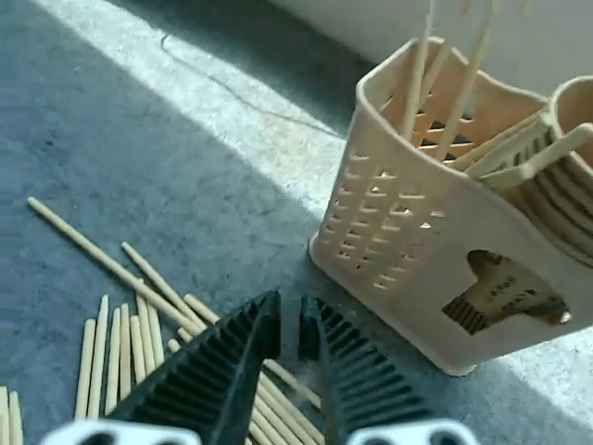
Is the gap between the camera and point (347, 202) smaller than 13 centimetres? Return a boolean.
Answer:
false
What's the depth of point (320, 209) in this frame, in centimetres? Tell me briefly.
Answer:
In camera coordinates, point (320, 209) has a depth of 33.7 centimetres.
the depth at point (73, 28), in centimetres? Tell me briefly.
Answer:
Point (73, 28) is at a depth of 39.8 centimetres.
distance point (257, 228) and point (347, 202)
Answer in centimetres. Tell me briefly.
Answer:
Measured in 3D, the distance from point (257, 228) to point (347, 202) is 10.3 centimetres.
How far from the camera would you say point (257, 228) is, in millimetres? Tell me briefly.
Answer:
The camera is separated from point (257, 228) by 317 millimetres.
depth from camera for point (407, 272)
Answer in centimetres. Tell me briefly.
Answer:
The distance between the lens and point (407, 272) is 24.3 centimetres.
